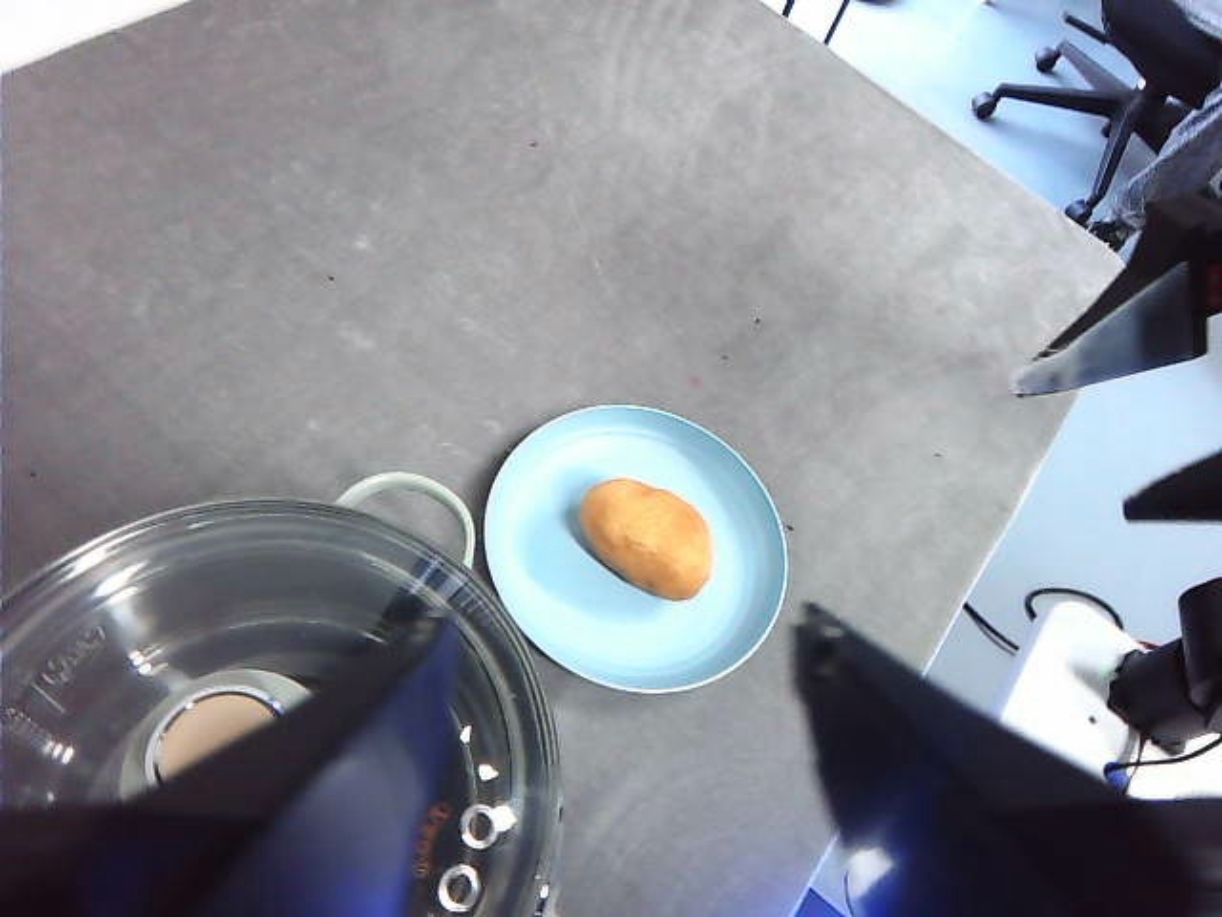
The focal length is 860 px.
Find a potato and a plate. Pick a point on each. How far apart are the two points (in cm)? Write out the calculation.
Potato: pixel (646, 537), depth ≈ 52.2 cm
Plate: pixel (556, 593), depth ≈ 54.2 cm
Offset in the image plane ≈ 6.7 cm
Depth offset = 54.2 − 52.2 = 2.0 cm
Total distance = √(offset in the image plane² + depth offset²) = √(6.7² + 2.0²) = 7.0 cm
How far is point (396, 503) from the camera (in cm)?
54.7
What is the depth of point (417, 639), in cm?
12.0
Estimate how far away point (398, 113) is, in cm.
71.8
